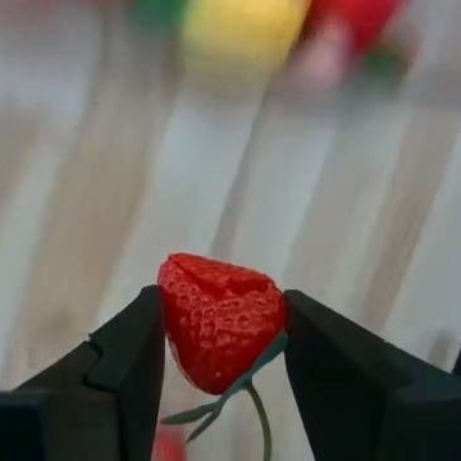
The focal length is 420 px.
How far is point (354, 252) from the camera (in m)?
0.242
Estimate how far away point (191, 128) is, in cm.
20.9
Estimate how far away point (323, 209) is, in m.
0.232
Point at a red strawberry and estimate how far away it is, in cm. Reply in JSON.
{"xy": [224, 305], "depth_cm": 9.4}
